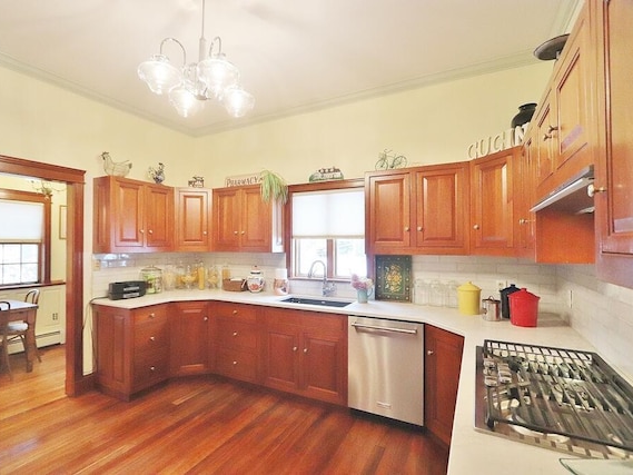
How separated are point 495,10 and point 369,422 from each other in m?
3.21

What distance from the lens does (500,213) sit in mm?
2411

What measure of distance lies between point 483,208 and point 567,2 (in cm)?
138

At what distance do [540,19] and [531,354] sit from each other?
225 cm

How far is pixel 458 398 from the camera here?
4.06 ft

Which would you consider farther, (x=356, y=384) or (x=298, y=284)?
(x=298, y=284)

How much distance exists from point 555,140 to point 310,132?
8.75 ft

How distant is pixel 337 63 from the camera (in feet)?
9.12

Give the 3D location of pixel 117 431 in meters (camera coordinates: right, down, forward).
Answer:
(-1.59, 1.54, 2.46)

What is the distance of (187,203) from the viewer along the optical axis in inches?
150

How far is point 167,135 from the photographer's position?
4.05 m

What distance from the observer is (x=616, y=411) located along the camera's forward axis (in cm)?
111

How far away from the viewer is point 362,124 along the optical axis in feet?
11.2

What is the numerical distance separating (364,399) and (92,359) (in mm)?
2779

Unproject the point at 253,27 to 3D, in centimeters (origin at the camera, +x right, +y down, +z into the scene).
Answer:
(-46, -151, 225)

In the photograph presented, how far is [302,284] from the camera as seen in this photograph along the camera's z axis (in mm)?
3684

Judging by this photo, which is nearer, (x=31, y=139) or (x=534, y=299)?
(x=534, y=299)

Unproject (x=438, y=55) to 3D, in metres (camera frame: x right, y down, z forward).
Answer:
(1.02, -1.52, 2.69)

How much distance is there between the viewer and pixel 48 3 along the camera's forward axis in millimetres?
1986

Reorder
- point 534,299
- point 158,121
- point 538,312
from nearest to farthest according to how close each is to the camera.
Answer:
point 534,299
point 538,312
point 158,121

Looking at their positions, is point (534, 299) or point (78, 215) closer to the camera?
point (534, 299)

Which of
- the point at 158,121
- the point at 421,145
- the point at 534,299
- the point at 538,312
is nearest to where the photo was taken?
the point at 534,299

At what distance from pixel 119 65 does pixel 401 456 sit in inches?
152
